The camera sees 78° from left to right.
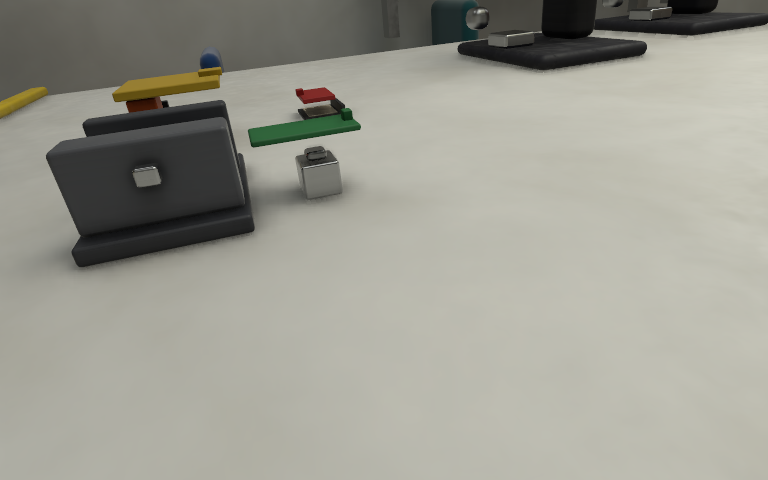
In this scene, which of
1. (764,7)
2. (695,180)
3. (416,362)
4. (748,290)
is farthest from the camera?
(764,7)

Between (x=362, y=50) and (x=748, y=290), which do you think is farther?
(x=362, y=50)

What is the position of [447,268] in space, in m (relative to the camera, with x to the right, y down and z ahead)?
(0.056, 0.025, 0.420)

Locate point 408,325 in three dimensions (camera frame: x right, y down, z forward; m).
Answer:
(0.018, 0.064, 0.354)

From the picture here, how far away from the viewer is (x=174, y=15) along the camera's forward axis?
8.059 ft

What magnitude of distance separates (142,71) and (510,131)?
240.7cm

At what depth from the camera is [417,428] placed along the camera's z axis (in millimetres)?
271

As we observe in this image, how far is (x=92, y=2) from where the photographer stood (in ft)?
7.652

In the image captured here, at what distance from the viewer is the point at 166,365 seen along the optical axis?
1.109 ft

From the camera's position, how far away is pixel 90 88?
8.145 ft

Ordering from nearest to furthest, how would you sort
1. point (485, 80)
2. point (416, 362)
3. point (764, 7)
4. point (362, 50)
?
1. point (416, 362)
2. point (485, 80)
3. point (362, 50)
4. point (764, 7)

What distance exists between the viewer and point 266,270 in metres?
0.445

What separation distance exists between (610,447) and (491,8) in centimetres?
314.6

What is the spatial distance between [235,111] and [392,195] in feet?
2.307

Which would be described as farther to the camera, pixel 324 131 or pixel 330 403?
pixel 324 131

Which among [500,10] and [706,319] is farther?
[500,10]

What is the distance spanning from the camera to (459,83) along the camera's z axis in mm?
1189

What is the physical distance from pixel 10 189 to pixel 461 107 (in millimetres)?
796

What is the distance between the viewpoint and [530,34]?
1.383 meters

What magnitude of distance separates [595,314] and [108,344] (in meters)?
0.370

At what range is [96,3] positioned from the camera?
233.9 cm

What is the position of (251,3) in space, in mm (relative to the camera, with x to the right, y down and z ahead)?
(-712, -1270, 2537)

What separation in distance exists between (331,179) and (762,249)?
437 mm
